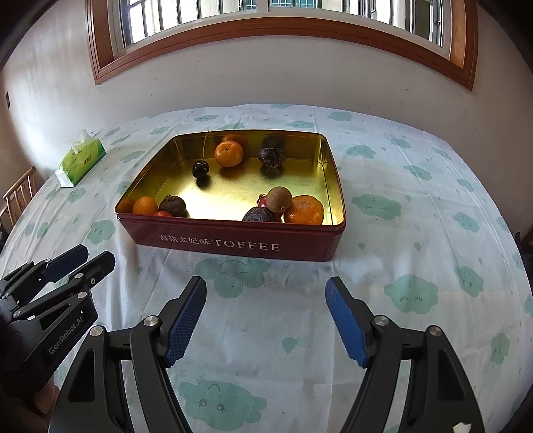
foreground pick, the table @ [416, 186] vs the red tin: the red tin
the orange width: 4.3 cm
